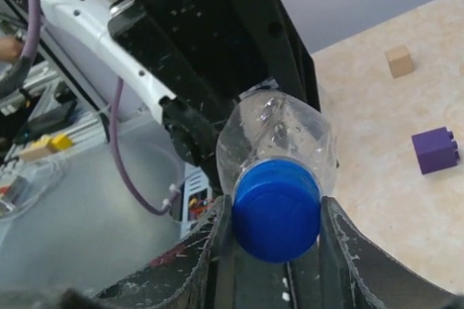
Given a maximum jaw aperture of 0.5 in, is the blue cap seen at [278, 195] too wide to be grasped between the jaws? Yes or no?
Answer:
yes
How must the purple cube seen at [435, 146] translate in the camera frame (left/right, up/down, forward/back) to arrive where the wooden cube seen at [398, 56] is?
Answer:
left by 0.1 in; up by 4.9 in; forward by 5.9 in
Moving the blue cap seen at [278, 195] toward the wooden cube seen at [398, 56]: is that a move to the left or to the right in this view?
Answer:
right
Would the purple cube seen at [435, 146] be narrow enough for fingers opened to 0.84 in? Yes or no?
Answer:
no
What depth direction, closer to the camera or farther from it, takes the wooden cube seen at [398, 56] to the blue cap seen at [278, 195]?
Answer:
closer
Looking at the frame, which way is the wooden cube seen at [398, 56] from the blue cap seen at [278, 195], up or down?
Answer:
up
